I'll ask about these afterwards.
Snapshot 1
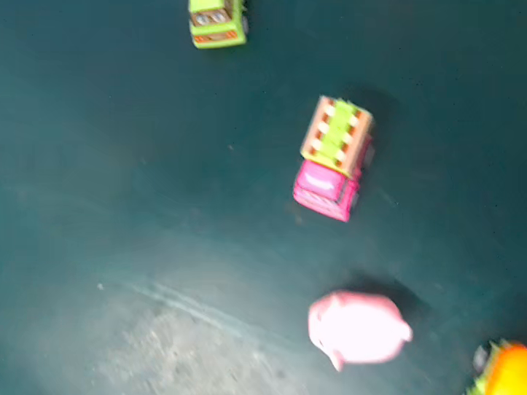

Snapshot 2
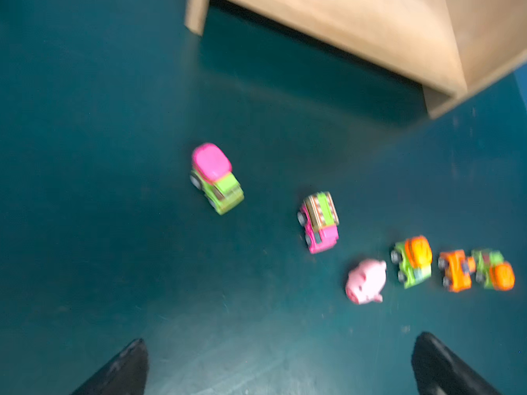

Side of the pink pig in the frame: right.
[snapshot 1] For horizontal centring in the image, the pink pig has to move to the left.
